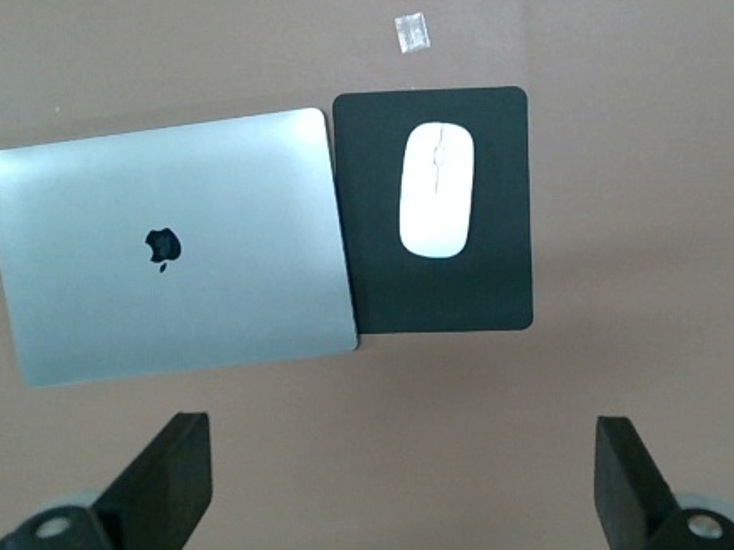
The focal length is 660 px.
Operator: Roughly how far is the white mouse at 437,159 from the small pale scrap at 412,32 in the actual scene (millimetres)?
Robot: roughly 107 millimetres
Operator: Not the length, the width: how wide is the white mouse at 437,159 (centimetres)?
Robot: About 5.7 centimetres across.
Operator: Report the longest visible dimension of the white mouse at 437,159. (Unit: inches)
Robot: About 4.4 inches, I think.
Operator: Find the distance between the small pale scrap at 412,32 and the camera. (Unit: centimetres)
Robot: Roughly 54.2 centimetres.
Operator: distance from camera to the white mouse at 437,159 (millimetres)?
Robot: Estimated at 538 millimetres.
